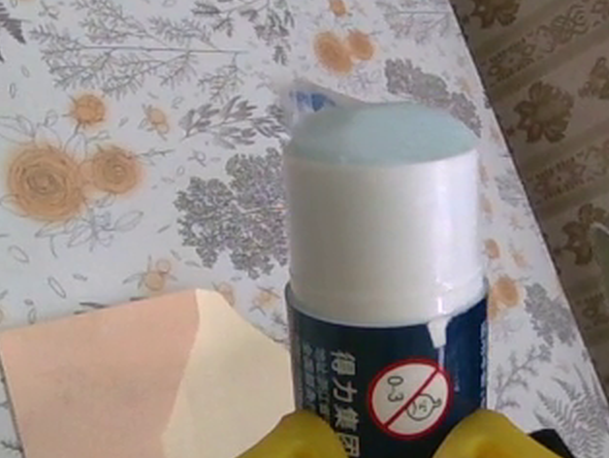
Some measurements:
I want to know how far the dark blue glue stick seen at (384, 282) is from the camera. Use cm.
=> 7.8
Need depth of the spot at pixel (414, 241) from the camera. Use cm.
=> 7.7
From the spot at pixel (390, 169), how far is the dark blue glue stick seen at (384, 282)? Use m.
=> 0.012
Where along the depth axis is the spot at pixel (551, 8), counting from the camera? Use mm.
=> 764
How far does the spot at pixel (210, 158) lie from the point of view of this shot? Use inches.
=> 19.5
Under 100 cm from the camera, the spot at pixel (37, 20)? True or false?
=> True.
